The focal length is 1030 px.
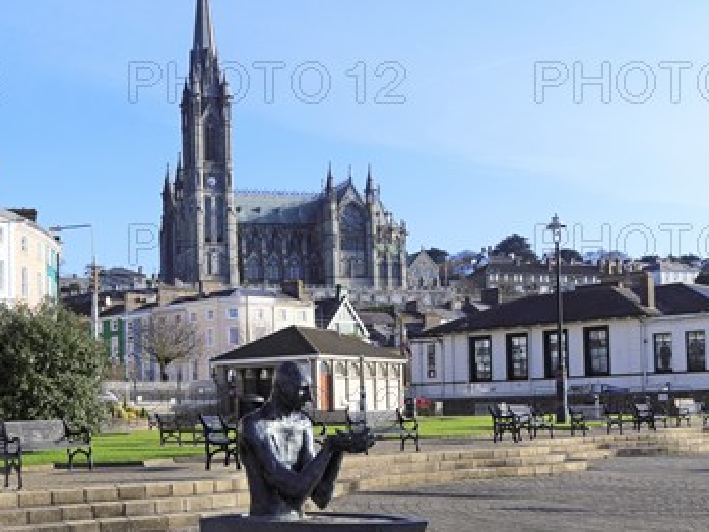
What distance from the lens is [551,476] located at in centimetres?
2142

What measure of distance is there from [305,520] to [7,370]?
17554 mm

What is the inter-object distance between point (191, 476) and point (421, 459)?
5.36m

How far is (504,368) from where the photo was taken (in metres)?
55.1

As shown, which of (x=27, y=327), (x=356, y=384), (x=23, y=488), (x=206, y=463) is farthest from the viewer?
(x=356, y=384)

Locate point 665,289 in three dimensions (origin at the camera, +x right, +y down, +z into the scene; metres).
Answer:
(16.20, 1.25, 54.15)

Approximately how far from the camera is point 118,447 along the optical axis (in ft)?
79.2

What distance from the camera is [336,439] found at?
20.4 feet

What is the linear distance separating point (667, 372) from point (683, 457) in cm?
2432

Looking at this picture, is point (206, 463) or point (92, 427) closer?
point (206, 463)

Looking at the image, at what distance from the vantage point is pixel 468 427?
34171mm

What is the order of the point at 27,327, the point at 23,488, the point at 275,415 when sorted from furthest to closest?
the point at 27,327
the point at 23,488
the point at 275,415

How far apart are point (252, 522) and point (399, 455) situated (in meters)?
13.7

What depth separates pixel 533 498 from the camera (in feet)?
55.4

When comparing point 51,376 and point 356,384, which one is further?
point 356,384

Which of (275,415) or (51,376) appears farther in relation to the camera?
(51,376)

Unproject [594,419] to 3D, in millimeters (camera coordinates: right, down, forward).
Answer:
(9970, 6395, 42760)

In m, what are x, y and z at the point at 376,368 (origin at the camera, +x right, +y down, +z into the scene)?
(1.14, 5.27, 52.59)

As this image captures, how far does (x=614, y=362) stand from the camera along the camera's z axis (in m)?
52.2

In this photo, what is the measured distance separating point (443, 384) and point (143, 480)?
4331 centimetres

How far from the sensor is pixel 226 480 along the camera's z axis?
1541 centimetres

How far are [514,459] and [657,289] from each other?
3511 cm

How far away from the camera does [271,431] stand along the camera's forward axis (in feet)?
21.7
